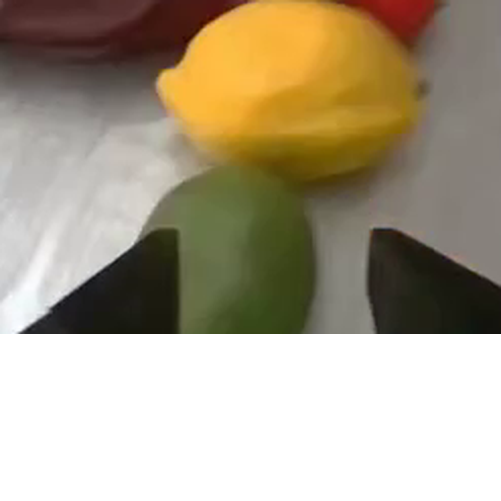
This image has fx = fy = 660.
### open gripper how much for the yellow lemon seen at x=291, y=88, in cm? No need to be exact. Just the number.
6

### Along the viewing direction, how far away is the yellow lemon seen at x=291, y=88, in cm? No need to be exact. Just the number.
17

